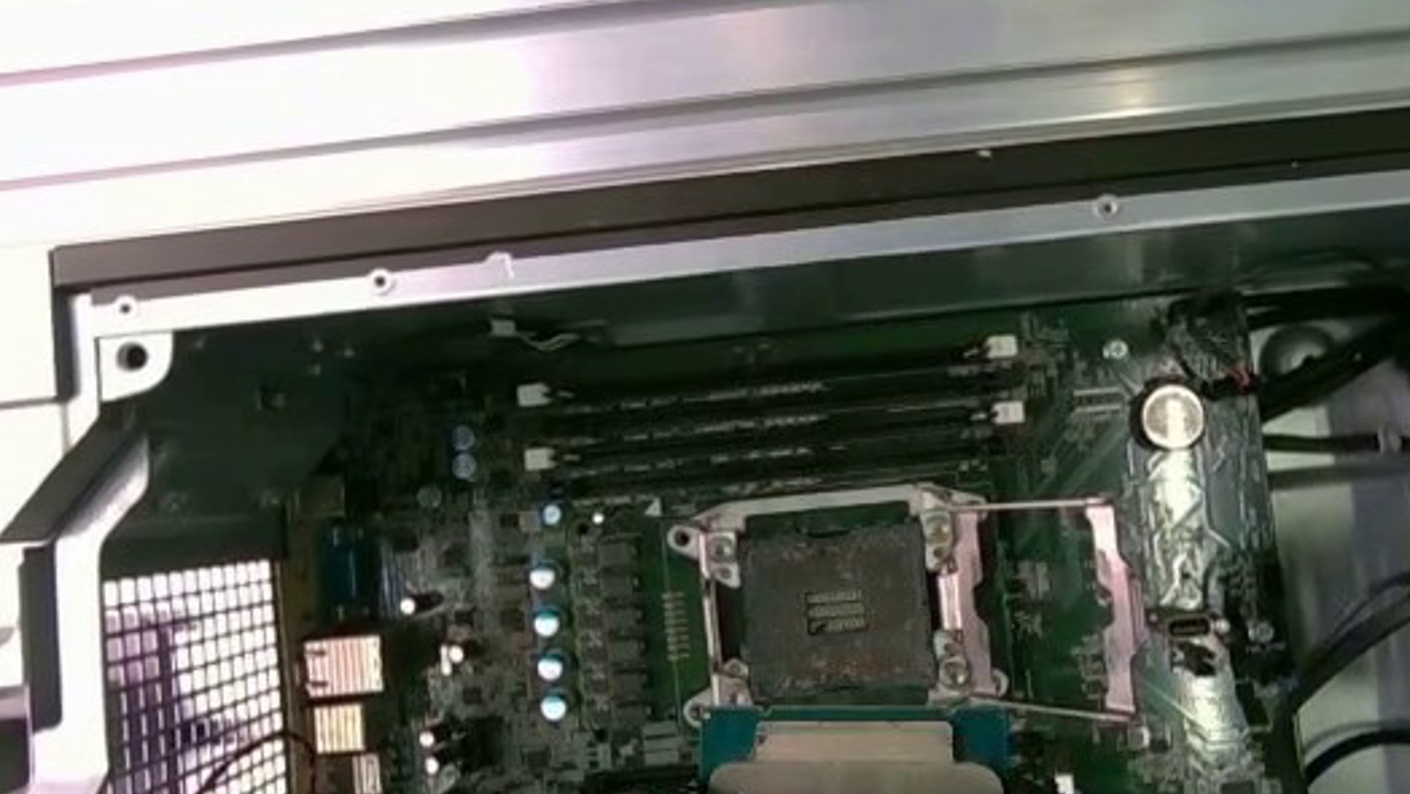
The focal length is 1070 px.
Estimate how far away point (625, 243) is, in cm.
20.1
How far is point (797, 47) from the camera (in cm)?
37.5
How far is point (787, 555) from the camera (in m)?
0.342
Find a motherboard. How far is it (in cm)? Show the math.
Pixel: (585, 545)
Edges: (305, 646), (1276, 620)
Size in pixels = sqrt((1276 - 305)**2 + (646 - 620)**2) = 971 px
Physical size ~ 30.0 cm
Depth = focal length * physical size / size in pixels = 1070 * 30.0 / 971 = 33.1 cm
